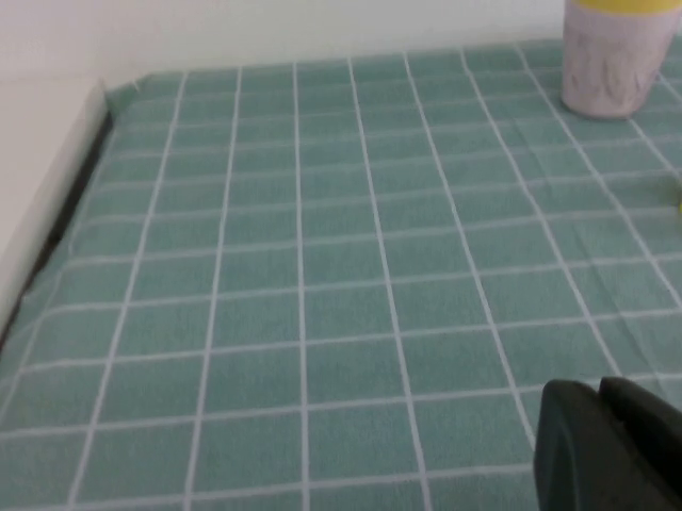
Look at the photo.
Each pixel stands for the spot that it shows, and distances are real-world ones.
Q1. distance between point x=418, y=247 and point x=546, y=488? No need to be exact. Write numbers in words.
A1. twenty-nine centimetres

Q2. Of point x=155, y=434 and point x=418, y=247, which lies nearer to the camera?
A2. point x=155, y=434

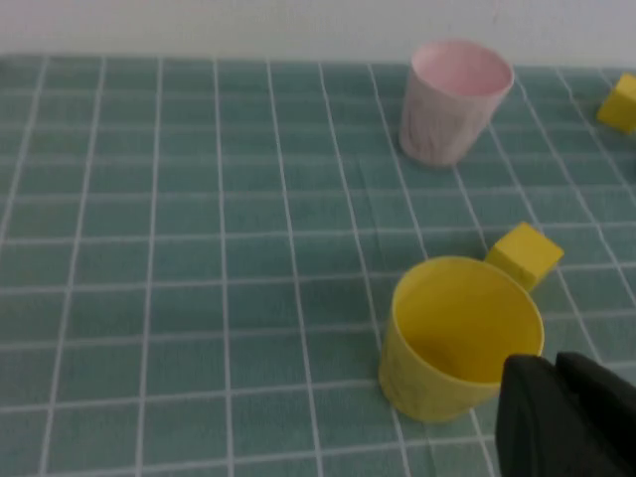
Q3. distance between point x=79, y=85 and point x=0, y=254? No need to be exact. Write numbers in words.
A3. nineteen centimetres

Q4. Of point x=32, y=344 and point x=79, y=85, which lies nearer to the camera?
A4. point x=32, y=344

